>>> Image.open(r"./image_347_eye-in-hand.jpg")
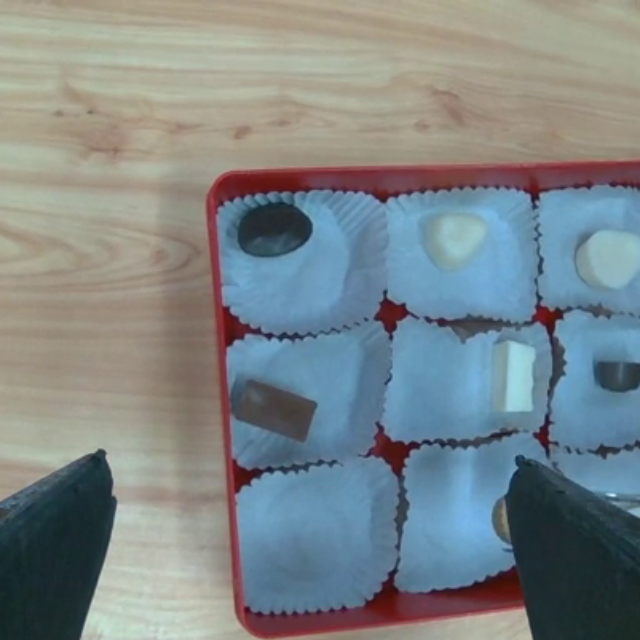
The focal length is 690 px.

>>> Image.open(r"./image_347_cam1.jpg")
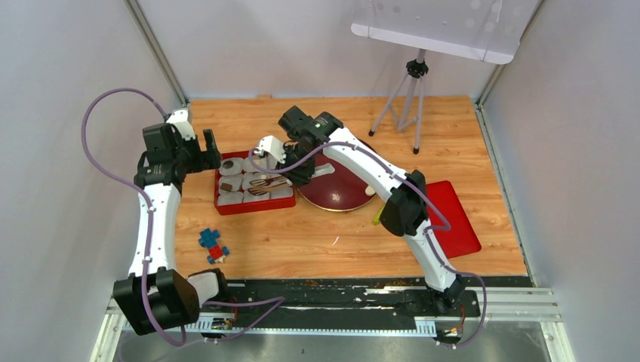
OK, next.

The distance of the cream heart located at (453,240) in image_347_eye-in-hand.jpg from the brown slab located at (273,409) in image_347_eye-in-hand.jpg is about 12.5 cm.
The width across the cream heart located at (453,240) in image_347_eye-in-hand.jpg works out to 3.1 cm.
